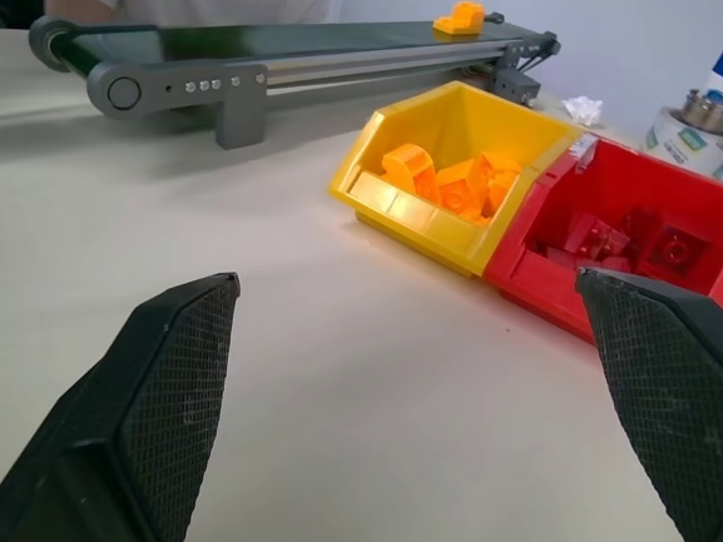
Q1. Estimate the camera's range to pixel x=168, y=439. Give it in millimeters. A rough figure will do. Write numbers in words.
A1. Sixty-seven millimetres

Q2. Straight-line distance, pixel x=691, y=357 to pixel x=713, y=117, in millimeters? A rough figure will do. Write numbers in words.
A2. Five hundred seventy-three millimetres

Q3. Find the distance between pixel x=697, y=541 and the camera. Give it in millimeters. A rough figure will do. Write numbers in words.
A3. Sixty-eight millimetres

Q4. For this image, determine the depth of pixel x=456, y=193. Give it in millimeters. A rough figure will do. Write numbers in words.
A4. Three hundred forty-five millimetres

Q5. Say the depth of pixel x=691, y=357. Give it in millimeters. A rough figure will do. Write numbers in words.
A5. Sixty-nine millimetres

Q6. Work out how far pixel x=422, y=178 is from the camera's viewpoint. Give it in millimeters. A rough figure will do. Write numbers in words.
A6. Three hundred twenty-eight millimetres

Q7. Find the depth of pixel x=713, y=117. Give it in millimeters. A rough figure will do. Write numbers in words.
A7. Five hundred ten millimetres

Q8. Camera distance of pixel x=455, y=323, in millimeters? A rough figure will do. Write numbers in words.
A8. Two hundred seventy-nine millimetres

